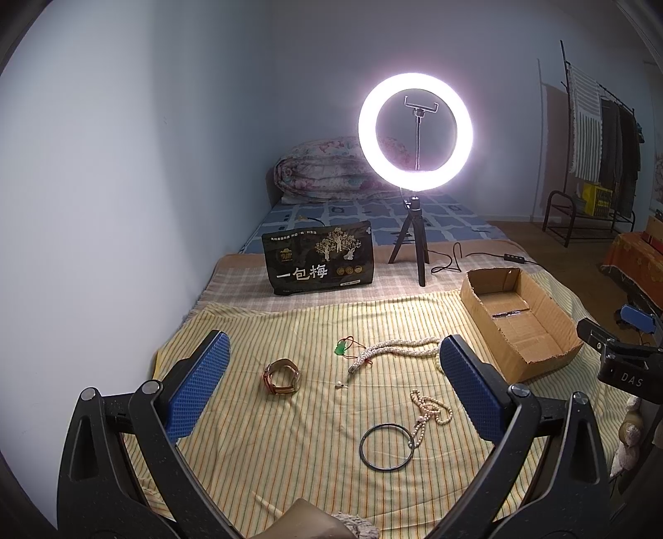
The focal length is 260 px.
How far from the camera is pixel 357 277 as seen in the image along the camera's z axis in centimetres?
57.8

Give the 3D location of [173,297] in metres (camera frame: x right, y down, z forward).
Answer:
(-0.343, 0.077, 0.475)

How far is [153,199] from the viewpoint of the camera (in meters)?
0.411

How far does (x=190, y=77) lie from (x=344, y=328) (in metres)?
0.736

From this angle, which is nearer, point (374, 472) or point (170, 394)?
point (170, 394)

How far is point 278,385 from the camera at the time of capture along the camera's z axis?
353 millimetres

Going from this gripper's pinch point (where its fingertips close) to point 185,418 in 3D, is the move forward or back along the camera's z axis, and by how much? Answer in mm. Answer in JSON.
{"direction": "back", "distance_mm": 68}

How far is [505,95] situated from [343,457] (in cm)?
234.3

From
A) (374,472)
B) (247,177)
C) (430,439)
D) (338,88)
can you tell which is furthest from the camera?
(338,88)

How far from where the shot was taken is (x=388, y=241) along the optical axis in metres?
0.836

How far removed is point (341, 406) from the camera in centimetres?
31.8

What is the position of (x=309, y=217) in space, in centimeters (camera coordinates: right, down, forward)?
(-9.9, -19.1, 109.9)

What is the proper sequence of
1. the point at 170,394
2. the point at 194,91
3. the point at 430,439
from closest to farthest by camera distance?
the point at 170,394, the point at 430,439, the point at 194,91

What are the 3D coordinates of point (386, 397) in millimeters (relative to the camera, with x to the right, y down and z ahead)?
(79, 196, 325)

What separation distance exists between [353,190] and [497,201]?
1.393 meters

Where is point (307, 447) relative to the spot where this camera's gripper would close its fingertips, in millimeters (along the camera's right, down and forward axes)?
(-32, 203, 133)

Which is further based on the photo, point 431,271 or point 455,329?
point 431,271

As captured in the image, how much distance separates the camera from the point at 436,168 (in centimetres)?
50.4

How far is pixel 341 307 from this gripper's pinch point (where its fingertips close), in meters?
0.389

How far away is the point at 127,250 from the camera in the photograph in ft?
1.107

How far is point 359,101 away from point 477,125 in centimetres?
93.7

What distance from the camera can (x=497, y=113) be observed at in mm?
1439

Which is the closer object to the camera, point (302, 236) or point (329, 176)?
point (302, 236)

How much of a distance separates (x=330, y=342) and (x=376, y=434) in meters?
0.189

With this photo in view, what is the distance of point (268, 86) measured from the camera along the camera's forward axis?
1.210 meters

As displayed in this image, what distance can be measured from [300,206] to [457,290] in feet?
3.020

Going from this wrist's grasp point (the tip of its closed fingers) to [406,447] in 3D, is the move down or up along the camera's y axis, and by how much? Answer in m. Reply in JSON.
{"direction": "down", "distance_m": 0.201}
